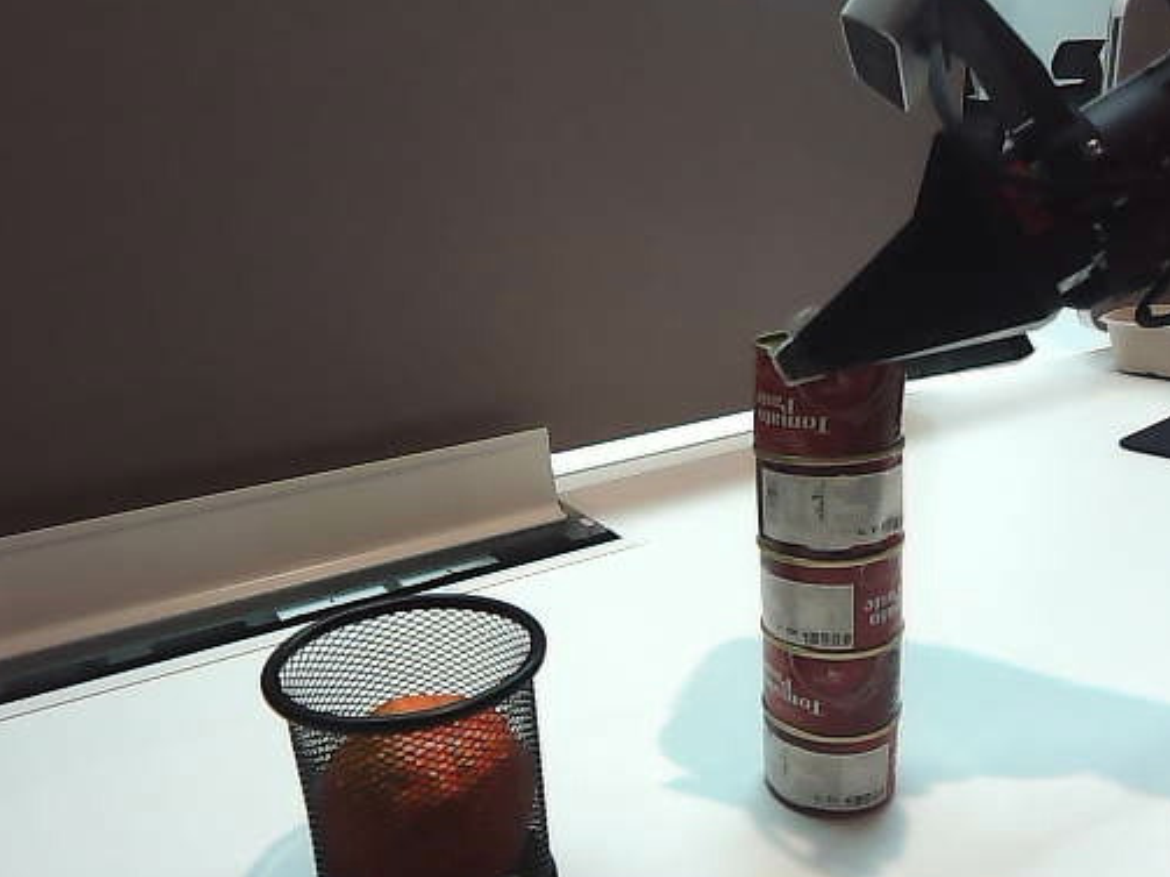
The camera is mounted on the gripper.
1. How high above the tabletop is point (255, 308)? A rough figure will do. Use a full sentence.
Measured up from the tabletop, point (255, 308) is at 6 inches.
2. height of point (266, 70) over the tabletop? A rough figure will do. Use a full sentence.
Relative to the tabletop, the height of point (266, 70) is 11 inches.
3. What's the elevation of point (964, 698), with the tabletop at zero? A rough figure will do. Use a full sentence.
Measured up from the tabletop, point (964, 698) is at 0 inches.
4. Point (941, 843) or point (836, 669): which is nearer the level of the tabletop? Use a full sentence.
Of point (941, 843) and point (836, 669), point (941, 843) is lower.
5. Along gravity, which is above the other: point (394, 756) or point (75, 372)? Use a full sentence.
Of point (394, 756) and point (75, 372), point (75, 372) is higher.
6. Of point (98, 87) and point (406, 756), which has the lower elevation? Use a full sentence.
The one that's lower is point (406, 756).
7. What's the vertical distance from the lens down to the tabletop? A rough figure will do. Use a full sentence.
The lens's height over the tabletop is 10 inches.
